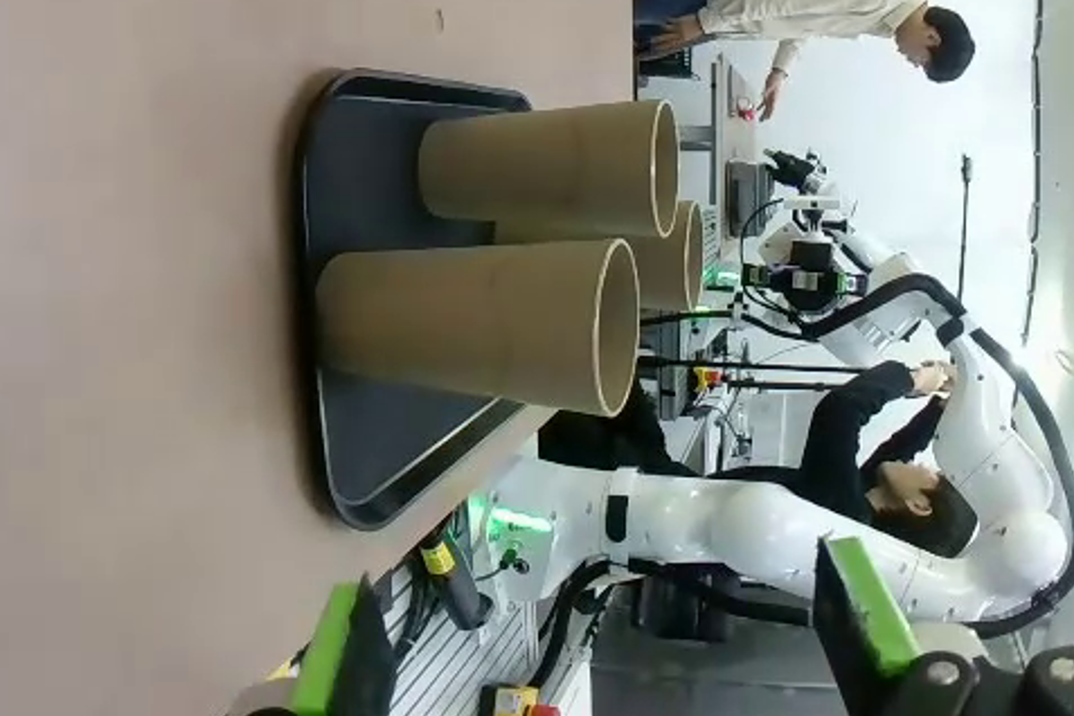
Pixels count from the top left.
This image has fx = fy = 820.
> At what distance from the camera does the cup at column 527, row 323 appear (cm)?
Somewhere near 36.5cm.
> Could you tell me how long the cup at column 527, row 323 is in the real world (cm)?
close to 16.8cm
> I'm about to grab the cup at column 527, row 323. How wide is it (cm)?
7.0cm
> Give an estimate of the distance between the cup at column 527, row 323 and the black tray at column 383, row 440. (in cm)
They're about 17.2cm apart.
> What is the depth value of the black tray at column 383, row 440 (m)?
It's about 0.479m away.
